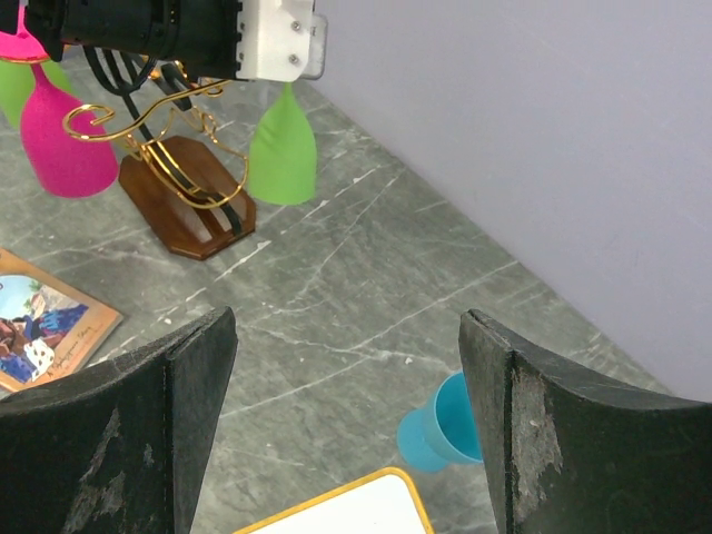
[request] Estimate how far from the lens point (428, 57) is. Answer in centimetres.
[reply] 59.9
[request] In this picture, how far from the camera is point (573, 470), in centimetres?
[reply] 7.3
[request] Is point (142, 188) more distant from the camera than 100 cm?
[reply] No.
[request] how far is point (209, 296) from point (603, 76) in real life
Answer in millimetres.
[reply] 532
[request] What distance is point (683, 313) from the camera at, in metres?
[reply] 0.542
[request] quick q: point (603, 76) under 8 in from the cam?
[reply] No.
